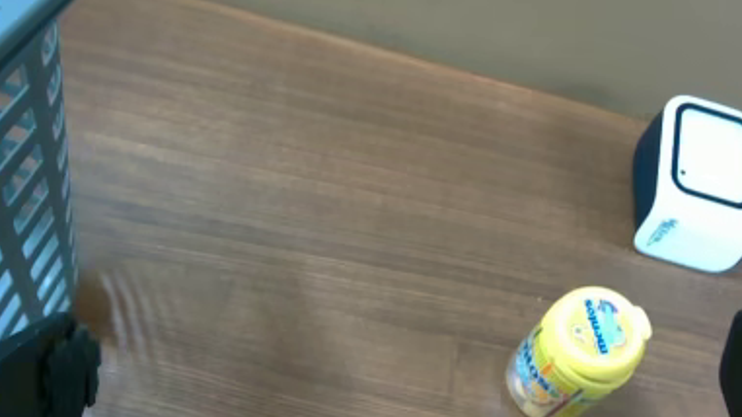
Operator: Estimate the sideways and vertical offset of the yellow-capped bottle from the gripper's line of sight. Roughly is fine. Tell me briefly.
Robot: 10 cm right and 21 cm down, then it's aligned.
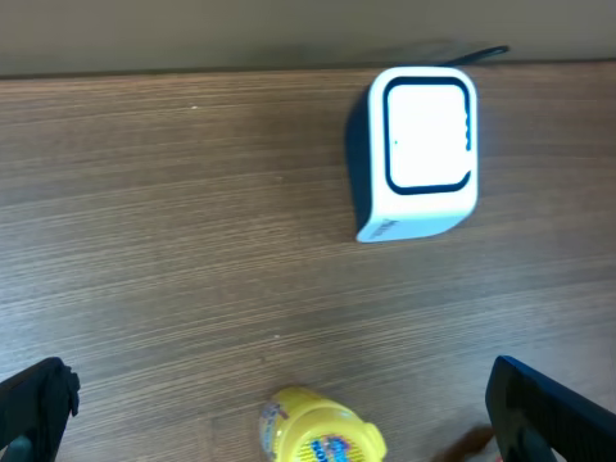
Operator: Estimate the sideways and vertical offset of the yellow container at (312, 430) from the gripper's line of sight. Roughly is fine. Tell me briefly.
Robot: 2 cm right and 12 cm down, then it's aligned.
